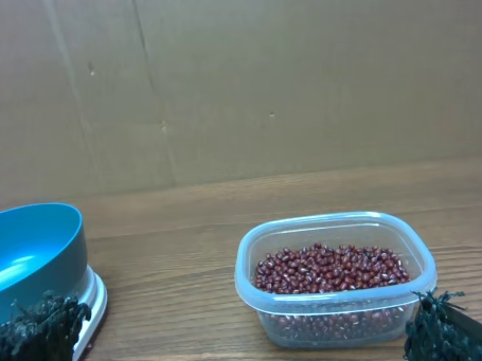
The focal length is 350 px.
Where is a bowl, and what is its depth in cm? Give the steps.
Pixel: (342, 319)
Endpoints: (236, 289), (436, 271)
Apparent size = sqrt((436 - 236)^2 + (289 - 271)^2) = 201 px
True size: about 14.9 cm
Distance from the camera = focal length * true size / apparent size = 350 * 14.9 / 201 = 25.9 cm
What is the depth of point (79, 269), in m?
0.324
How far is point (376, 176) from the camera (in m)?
0.572
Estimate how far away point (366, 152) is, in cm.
61.2
